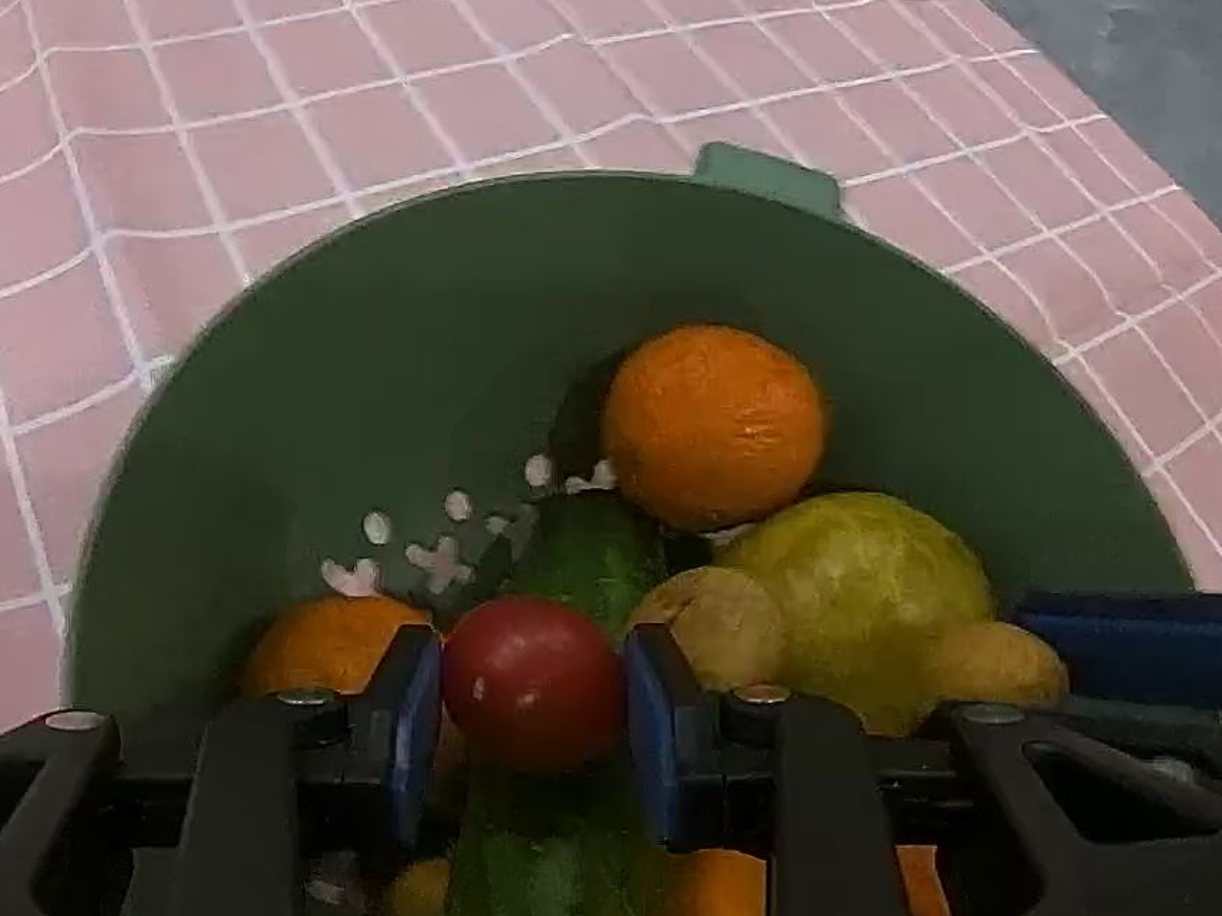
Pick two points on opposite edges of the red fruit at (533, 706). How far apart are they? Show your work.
True size ≈ 2.4 cm
Edges: (533, 598), (533, 773)
Apparent size = 773 - 598 = 175 px
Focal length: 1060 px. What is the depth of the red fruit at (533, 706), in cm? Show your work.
Distance from the camera = focal length · true size / apparent size = 1060 · 2.4 / 175 = 14.5 cm
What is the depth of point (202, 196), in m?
0.291
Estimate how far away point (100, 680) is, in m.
0.134
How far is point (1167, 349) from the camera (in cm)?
32.8
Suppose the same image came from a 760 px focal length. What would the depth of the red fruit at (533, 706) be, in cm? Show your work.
Distance from the camera = focal length · true size / apparent size = 760 · 2.4 / 175 = 10.4 cm
